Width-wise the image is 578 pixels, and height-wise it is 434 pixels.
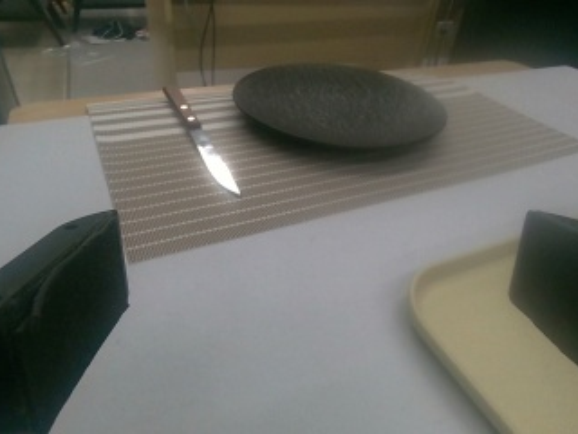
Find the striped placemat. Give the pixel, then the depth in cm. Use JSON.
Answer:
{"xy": [318, 170], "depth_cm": 31.9}

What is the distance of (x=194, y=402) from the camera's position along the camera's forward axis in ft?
0.533

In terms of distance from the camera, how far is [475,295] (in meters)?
0.222

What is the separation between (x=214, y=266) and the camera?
0.736ft

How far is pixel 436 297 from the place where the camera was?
21.8 cm

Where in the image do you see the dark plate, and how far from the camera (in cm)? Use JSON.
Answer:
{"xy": [338, 103], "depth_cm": 41.6}

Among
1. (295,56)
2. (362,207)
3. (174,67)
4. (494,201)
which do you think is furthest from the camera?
(295,56)

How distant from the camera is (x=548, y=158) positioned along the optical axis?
0.378 metres

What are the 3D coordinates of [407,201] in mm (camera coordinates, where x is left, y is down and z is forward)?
(-88, -12, 296)

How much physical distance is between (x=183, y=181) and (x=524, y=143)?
1.102ft

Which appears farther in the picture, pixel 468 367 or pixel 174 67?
pixel 174 67

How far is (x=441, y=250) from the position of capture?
10.05 inches

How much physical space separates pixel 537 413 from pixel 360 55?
6.019 ft

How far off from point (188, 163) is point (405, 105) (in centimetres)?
23.6

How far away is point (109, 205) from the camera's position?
0.842ft

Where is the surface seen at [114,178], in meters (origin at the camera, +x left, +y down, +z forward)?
(0.129, -0.029, 0.283)

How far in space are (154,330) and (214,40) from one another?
1.506m

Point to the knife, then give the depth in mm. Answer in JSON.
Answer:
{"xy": [201, 141], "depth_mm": 334}

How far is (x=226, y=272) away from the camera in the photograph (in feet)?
0.728

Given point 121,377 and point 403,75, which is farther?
point 403,75
